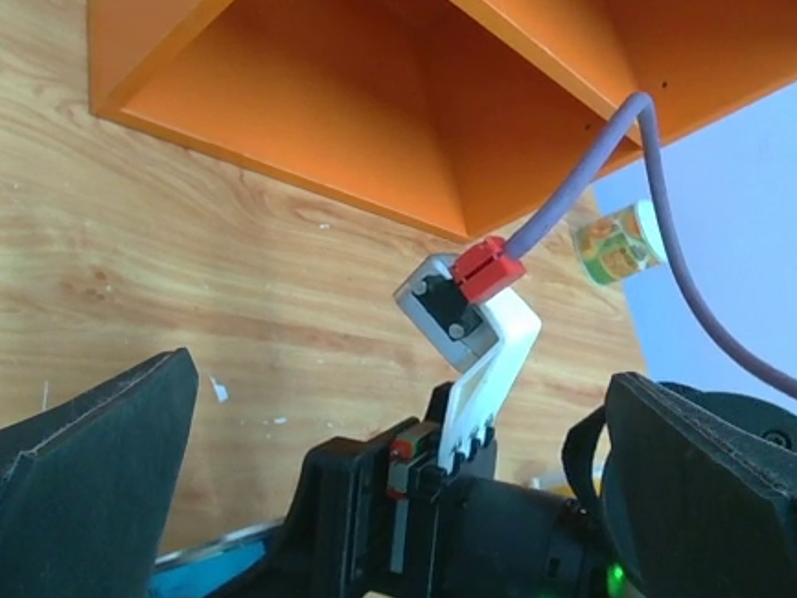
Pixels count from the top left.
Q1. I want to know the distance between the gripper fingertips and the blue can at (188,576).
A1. 176 mm

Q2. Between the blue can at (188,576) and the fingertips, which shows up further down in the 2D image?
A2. the blue can at (188,576)

